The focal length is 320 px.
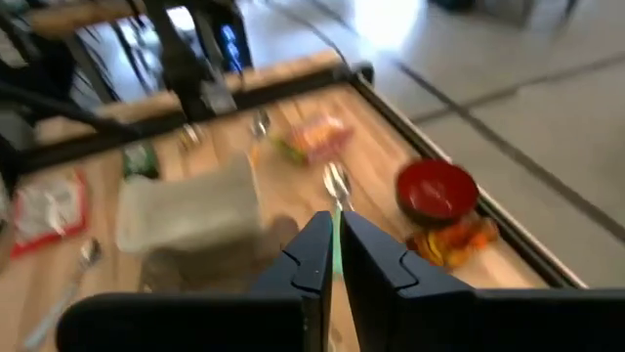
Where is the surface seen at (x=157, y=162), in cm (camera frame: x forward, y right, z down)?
(61.6, -29.7, -2.0)

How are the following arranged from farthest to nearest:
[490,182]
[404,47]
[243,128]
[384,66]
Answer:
[404,47], [384,66], [490,182], [243,128]

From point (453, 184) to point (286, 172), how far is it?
281 mm

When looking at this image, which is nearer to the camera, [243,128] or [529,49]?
[243,128]

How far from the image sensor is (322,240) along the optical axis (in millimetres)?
82

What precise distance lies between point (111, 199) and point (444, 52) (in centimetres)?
280.0

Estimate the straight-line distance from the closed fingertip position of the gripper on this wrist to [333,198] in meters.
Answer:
0.43

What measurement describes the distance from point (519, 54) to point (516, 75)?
36.3 centimetres

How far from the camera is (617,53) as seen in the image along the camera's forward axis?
8.050 feet

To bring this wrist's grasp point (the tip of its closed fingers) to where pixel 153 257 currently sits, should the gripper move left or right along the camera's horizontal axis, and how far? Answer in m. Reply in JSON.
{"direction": "left", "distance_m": 0.203}

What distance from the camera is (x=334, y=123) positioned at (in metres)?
0.59

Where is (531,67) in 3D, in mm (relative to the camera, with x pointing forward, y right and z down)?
(2408, 1699, -807)

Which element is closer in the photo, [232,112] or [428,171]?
[428,171]

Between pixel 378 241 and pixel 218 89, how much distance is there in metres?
0.70

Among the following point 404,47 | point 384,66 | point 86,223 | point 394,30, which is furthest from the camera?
point 394,30

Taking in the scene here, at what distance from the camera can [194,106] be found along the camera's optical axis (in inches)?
26.57

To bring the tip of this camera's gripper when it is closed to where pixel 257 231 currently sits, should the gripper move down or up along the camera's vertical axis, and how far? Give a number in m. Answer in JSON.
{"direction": "down", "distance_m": 0.065}

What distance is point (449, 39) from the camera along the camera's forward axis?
2.84 metres

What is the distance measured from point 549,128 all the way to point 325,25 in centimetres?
224.2

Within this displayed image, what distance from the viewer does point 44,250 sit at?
1.632 ft

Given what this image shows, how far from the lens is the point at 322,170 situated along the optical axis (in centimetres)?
58.2

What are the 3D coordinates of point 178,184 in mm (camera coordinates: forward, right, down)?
(510, -213, 18)

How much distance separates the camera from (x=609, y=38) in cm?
261.7

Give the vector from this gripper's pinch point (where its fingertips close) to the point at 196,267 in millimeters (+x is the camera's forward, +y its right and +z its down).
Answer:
(334, -170, 113)

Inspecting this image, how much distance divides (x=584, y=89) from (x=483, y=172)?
1.21 m

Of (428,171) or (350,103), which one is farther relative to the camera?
(350,103)

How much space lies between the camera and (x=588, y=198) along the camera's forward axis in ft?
5.01
